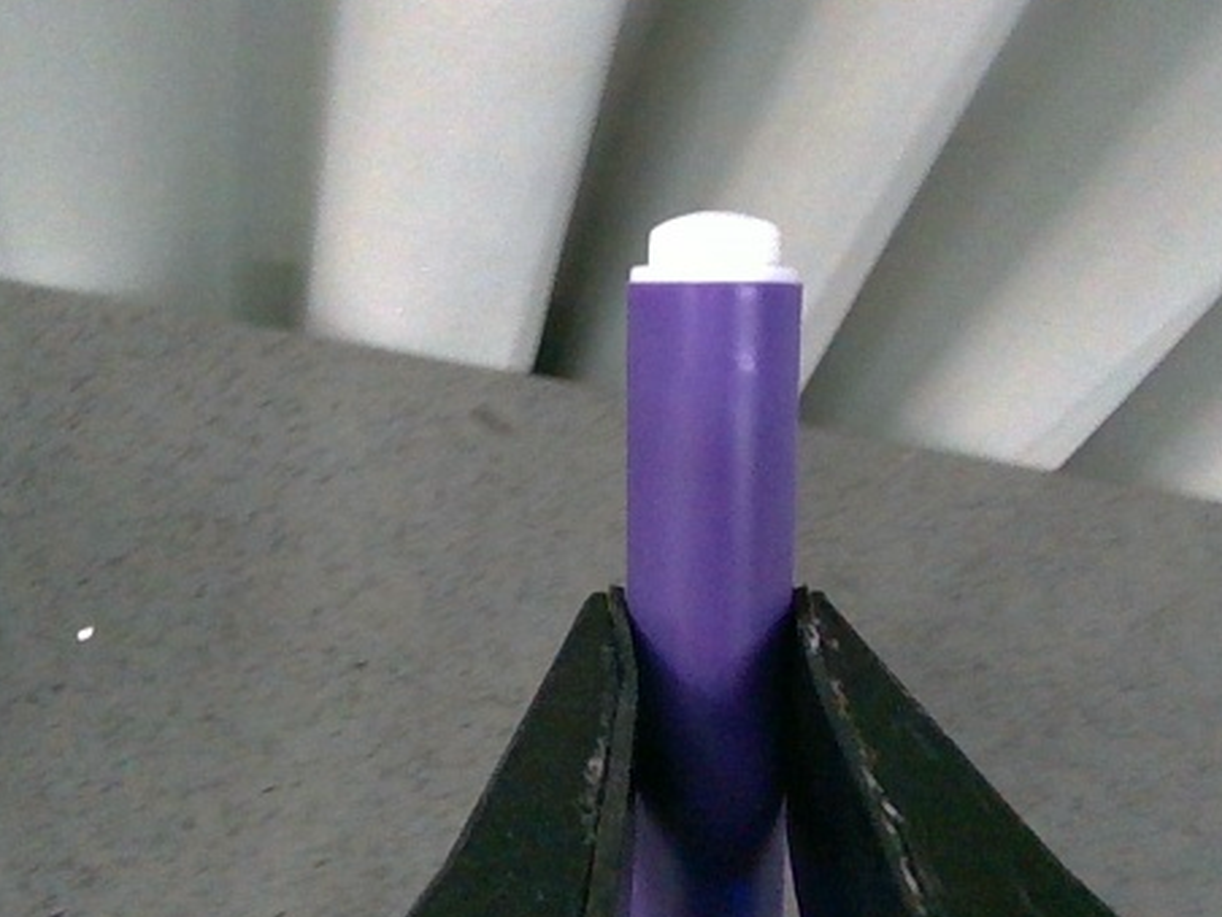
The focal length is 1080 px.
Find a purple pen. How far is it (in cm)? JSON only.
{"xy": [715, 304], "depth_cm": 8.7}
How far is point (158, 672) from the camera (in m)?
0.298
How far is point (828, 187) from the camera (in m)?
0.345
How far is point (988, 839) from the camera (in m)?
0.068
